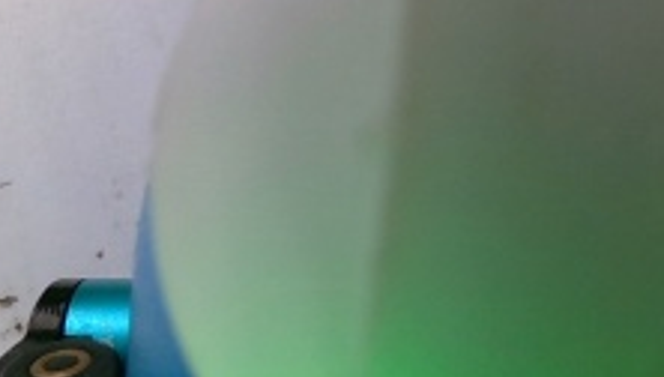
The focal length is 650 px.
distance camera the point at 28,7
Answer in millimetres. 256
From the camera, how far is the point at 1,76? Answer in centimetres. 24.8
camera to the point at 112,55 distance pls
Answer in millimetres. 249
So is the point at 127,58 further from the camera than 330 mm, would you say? no
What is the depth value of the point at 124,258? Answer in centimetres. 22.6
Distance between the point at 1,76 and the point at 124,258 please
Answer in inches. 3.4
